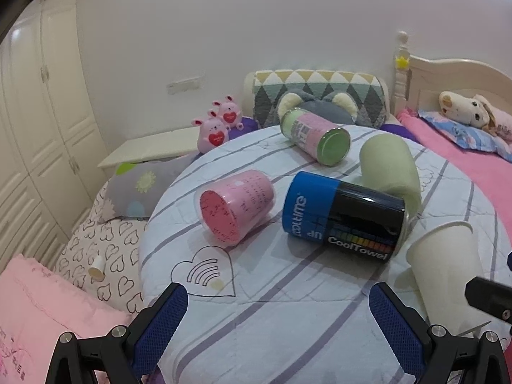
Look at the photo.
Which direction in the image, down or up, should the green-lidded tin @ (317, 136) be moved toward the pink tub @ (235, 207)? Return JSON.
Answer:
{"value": "down"}
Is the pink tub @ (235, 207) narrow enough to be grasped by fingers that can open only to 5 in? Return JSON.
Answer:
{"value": true}
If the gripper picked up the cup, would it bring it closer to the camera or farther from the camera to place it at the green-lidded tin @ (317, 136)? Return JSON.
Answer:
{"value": "farther"}
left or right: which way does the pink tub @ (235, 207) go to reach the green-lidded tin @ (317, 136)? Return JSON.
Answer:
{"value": "right"}
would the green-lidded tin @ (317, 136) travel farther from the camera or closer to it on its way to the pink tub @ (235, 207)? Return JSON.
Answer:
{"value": "closer"}
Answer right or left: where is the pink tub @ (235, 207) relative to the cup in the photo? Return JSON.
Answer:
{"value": "left"}
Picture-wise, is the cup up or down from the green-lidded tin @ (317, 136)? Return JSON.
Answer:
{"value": "down"}
